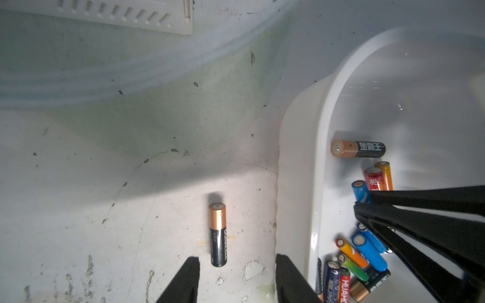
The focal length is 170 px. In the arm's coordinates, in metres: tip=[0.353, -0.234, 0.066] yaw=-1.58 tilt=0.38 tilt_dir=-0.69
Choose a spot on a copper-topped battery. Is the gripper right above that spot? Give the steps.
Copper-topped battery: at (218, 207)
Spot straight below the gripper: (224, 220)
Error right in the picture ≈ -0.005 m
Error up in the picture ≈ 0.008 m
Picture right, in the arm's axes = (cos(yaw), sin(yaw)) = (cos(-1.58), sin(-1.58)) = (-0.009, -1.000)
Picture up, in the arm's axes = (-sin(yaw), cos(yaw)) = (1.000, -0.009)
Move = error right · picture right + error up · picture up = -0.005 · (-0.009, -1.000) + 0.008 · (1.000, -0.009) = (0.008, 0.005) m
New position = tip + move = (0.353, -0.234) + (0.008, 0.005) = (0.361, -0.229) m
Distance to move = √(0.008² + 0.005²) = 0.009 m
Lined up (within 0.02 m)? 0.009 < 0.02, so yes
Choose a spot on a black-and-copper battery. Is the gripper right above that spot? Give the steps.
Black-and-copper battery: at (218, 230)
Spot straight below the gripper: (224, 220)
Error right in the picture ≈ -0.006 m
Error up in the picture ≈ -0.008 m
Picture right, in the arm's axes = (cos(yaw), sin(yaw)) = (cos(-1.58), sin(-1.58)) = (-0.009, -1.000)
Picture up, in the arm's axes = (-sin(yaw), cos(yaw)) = (1.000, -0.009)
Move = error right · picture right + error up · picture up = -0.006 · (-0.009, -1.000) + (-0.008) · (1.000, -0.009) = (-0.008, 0.006) m
New position = tip + move = (0.353, -0.234) + (-0.008, 0.006) = (0.345, -0.228) m
Distance to move = √((-0.008)² + 0.006²) = 0.010 m
Lined up (within 0.02 m)? 0.010 < 0.02, so yes
